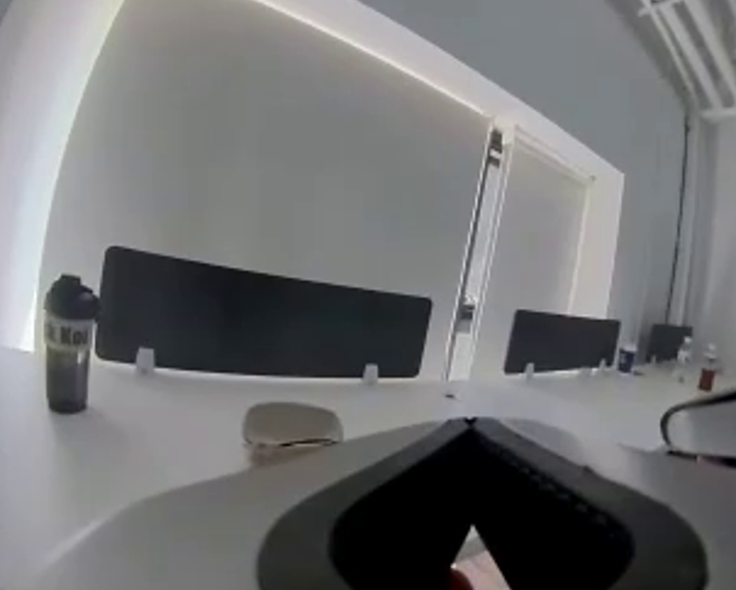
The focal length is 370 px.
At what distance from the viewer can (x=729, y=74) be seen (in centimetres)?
146.9

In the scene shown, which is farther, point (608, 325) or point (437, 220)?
point (608, 325)

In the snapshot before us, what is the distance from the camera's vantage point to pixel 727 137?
6.617 feet

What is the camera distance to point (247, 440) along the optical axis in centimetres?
57.9

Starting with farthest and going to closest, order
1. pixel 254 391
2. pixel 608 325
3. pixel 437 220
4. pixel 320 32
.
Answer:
pixel 608 325
pixel 437 220
pixel 320 32
pixel 254 391

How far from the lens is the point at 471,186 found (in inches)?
52.36

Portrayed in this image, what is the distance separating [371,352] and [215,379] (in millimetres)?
392

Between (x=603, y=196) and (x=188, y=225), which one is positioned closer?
(x=188, y=225)

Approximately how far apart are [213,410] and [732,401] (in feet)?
2.56

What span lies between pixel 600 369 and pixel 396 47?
1637 millimetres

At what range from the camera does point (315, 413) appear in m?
0.68

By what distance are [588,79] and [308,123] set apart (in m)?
1.37

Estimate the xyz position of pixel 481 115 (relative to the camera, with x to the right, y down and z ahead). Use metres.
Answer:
(0.426, -0.716, 1.302)

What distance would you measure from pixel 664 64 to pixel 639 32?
1.352 ft

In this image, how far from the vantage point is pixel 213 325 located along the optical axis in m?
0.84

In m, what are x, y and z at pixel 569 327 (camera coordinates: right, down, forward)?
(0.807, 0.155, 1.355)

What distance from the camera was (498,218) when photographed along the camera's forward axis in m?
1.42

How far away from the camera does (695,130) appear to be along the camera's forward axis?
1989 mm

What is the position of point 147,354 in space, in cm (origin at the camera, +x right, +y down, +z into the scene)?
(-47.9, 13.5, 79.1)

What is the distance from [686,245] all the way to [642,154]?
995 millimetres

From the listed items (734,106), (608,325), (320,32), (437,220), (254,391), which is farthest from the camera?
(734,106)

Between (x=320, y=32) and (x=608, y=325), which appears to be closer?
(x=320, y=32)

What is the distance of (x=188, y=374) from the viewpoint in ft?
2.78
